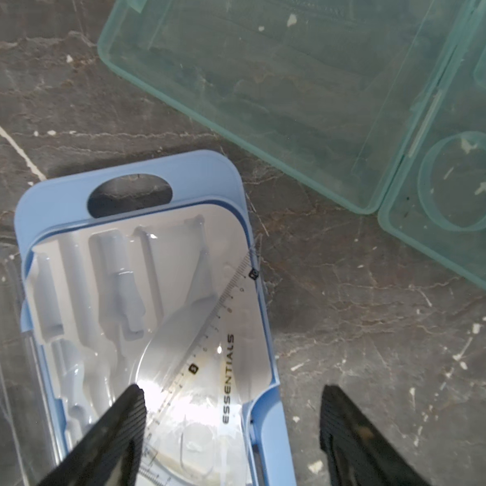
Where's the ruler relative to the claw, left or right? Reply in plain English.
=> My answer: left.
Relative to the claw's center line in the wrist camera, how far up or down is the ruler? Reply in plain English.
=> 2.9 centimeters down relative to the gripper axis.
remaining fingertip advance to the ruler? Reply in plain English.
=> Something like 1.6 centimeters.
